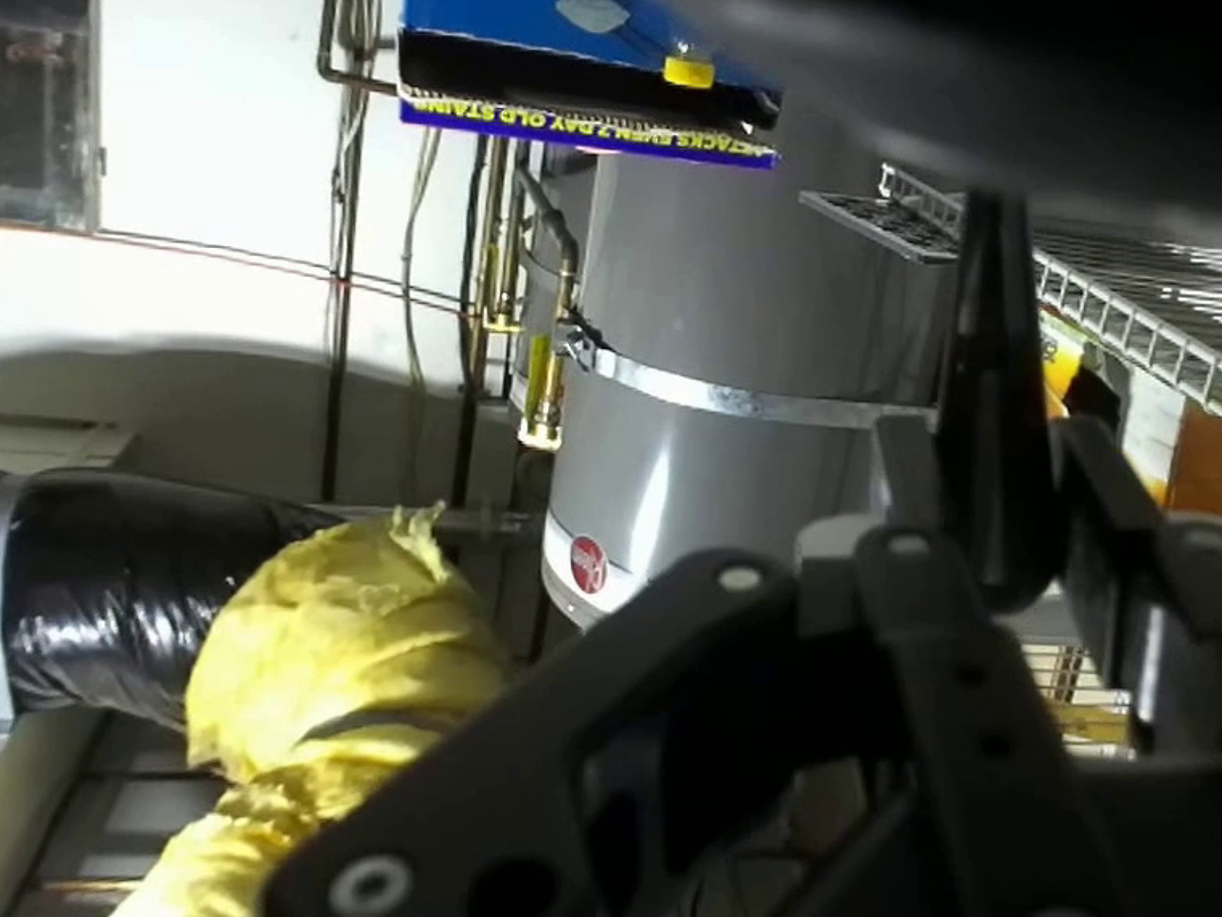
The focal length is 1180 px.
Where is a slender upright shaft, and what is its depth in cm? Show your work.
Pixel: (1002, 370)
Opposite edges: (940, 406), (1045, 394)
Span in pixels = sqrt((1045 - 940)^2 + (406 - 394)^2) = 106 px
Actual span ≈ 1.5 cm
Depth = focal length * actual span / span in pixels = 1180 * 1.5 / 106 = 16.7 cm
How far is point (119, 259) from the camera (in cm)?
235.9
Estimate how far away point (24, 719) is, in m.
1.83
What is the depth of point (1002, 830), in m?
0.08
